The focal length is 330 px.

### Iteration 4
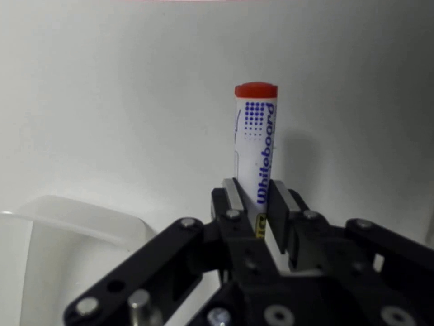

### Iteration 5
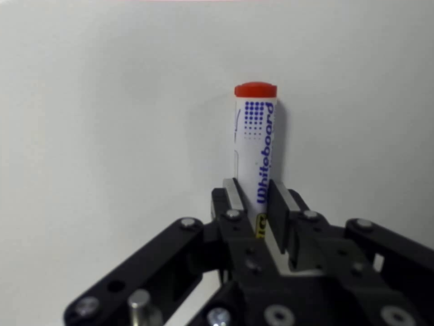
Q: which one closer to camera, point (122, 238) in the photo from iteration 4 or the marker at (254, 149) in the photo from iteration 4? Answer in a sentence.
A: I'd say the marker at (254, 149) in the photo from iteration 4.
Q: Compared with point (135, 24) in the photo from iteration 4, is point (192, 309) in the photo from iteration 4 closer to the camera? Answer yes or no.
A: No.
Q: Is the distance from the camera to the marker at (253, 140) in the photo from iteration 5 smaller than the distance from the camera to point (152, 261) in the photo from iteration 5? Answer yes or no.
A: No.
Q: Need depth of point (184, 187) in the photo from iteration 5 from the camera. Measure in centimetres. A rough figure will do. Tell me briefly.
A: 19 cm.
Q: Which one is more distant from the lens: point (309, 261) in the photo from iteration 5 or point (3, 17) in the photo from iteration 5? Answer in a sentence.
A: My answer is point (3, 17) in the photo from iteration 5.
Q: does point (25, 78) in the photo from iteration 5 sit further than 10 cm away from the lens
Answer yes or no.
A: Yes.
